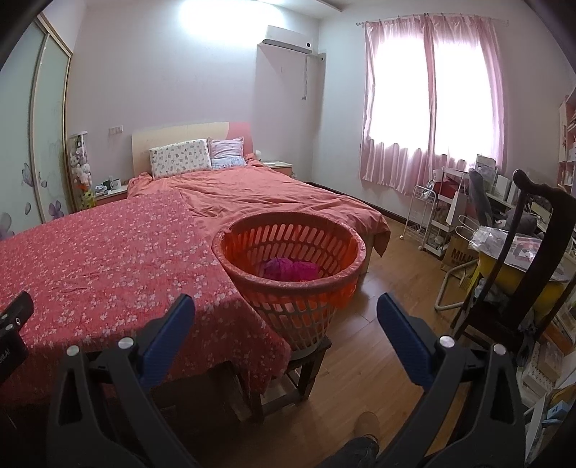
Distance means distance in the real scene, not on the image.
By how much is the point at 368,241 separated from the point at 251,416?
1.218 meters

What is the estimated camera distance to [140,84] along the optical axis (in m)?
1.655

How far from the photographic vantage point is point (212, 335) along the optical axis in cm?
24.2

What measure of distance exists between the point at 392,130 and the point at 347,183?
103.8cm

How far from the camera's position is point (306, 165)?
3.452m

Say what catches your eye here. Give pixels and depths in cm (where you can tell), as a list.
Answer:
- cluttered yellow tub [518,277]
- orange slotted basket [292,266]: 51.7 cm
- white wire rack [428,216]
- small wooden stool [306,364]
- orange quilt [259,191]: 162.6 cm

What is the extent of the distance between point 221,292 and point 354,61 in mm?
3335

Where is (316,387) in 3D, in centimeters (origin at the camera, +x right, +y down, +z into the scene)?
(12.6, 64.9, 78.1)

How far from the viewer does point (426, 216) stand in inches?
81.24

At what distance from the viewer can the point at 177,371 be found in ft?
0.746

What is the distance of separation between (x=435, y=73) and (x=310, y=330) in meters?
2.605

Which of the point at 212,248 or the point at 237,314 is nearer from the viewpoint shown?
the point at 237,314

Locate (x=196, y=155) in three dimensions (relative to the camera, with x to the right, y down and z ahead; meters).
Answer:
(-1.000, -0.891, 2.193)

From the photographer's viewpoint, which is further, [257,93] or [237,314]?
[257,93]

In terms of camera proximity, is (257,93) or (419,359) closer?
(419,359)

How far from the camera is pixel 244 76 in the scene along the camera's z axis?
231.6 cm

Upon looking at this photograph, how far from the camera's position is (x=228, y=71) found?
2165 millimetres

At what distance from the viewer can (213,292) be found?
25.3 cm
